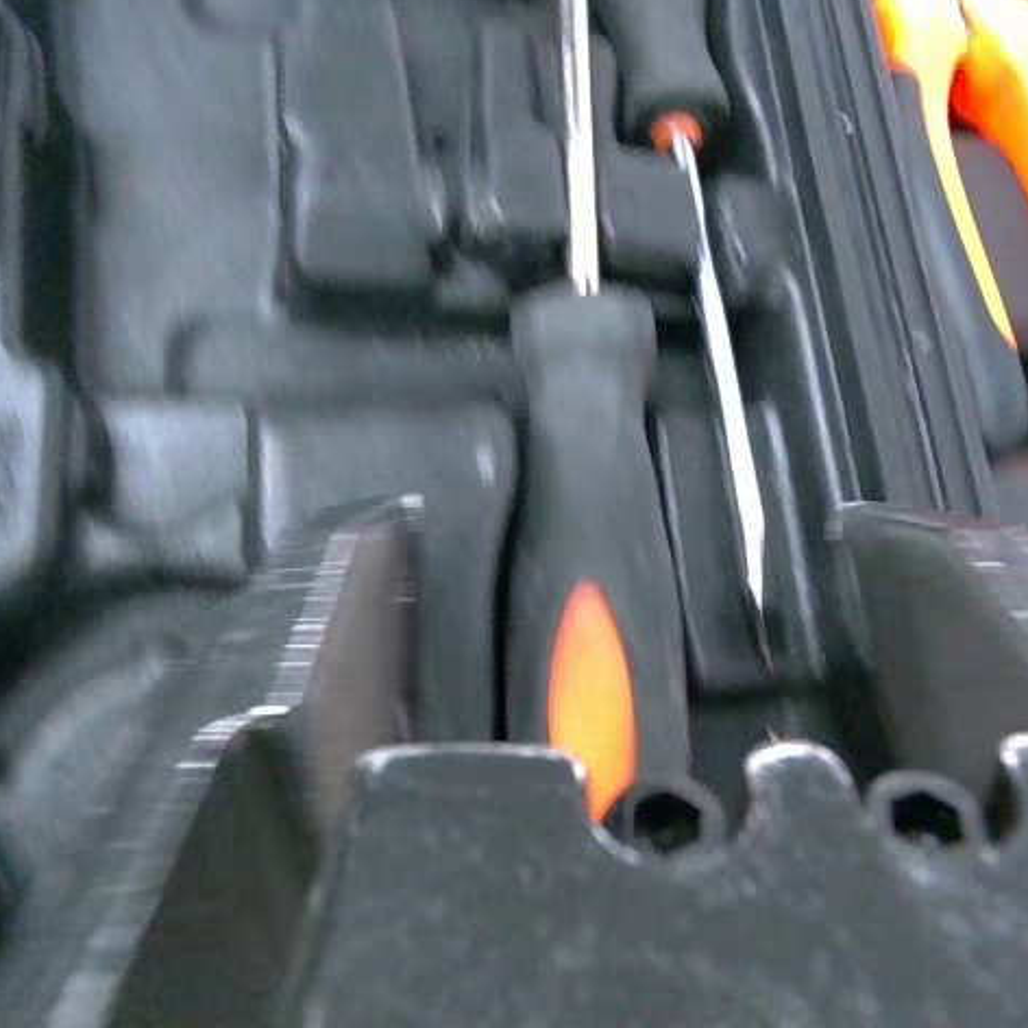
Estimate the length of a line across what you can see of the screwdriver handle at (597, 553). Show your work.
Physical span ≈ 2.2 cm
Edge pixels: (515, 553), (669, 553)
Span in pixels = 669 − 515 = 154 px
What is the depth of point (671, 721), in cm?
11.2
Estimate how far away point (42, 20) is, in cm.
13.4
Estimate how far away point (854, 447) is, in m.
0.14
